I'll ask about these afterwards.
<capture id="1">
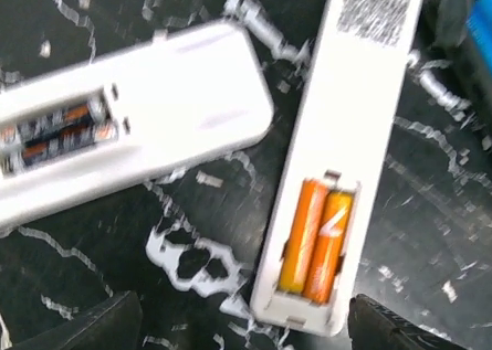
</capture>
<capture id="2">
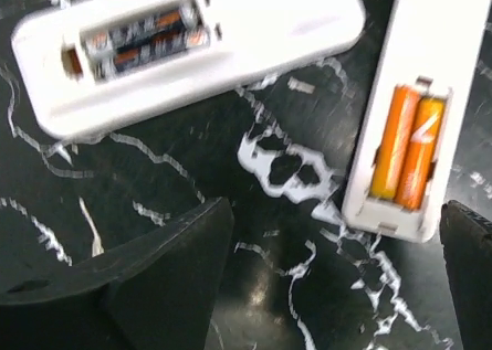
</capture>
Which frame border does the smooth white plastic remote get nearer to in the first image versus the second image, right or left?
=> left
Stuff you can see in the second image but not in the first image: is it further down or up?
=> down
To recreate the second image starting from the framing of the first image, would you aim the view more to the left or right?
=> left
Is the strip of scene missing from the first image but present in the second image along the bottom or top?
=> bottom
